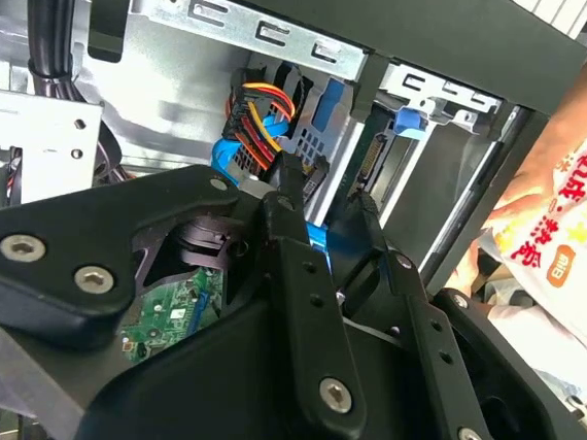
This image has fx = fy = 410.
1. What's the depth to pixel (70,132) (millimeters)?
127 mm
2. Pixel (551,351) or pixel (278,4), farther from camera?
Pixel (551,351)
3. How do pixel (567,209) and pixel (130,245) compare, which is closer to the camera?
Pixel (130,245)
